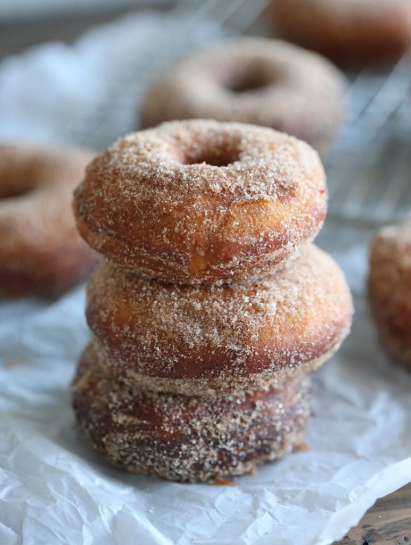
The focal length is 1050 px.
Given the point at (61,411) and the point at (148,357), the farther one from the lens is the point at (61,411).
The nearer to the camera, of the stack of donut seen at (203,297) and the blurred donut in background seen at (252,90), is the stack of donut.
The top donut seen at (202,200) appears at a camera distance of 32.1 cm.
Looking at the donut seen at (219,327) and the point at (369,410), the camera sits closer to the donut seen at (219,327).
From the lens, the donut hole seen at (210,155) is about 35.5 cm away.
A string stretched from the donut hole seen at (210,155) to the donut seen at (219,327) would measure 6.2 cm.
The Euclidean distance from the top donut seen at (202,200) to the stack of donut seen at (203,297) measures 3.2 cm.
